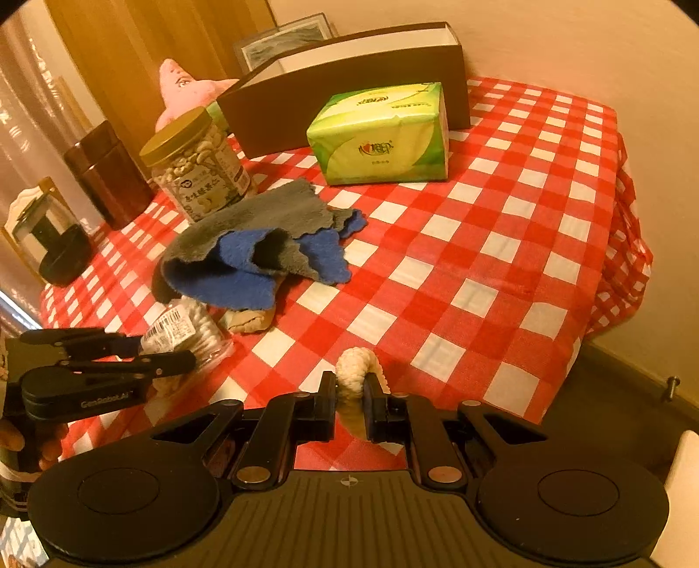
(1) Please report the distance between the lens and the surface at (538, 313). I need it in cm. Tell me briefly.
Solution: Somewhere near 19.7 cm.
(2) Locate a brown box and estimate the distance from the camera (cm).
Solution: (350, 74), 32.7 cm
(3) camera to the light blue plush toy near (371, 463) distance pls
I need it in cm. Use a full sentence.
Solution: I don't see the light blue plush toy anywhere in the frame.
(4) Depth-wise, which is further back, the surface at (108, 163) or the surface at (335, 344)? Tell me briefly.
Solution: The surface at (108, 163) is further away.
